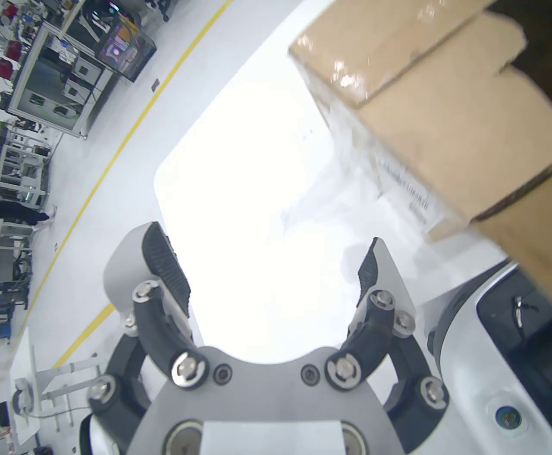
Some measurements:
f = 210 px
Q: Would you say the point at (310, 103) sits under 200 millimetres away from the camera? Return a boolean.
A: false
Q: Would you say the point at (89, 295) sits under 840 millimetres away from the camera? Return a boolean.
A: false
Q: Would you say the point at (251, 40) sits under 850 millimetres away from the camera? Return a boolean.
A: false
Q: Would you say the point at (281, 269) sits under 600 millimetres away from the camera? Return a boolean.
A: true
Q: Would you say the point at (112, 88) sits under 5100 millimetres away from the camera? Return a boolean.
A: true
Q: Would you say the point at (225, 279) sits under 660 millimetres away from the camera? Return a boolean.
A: true
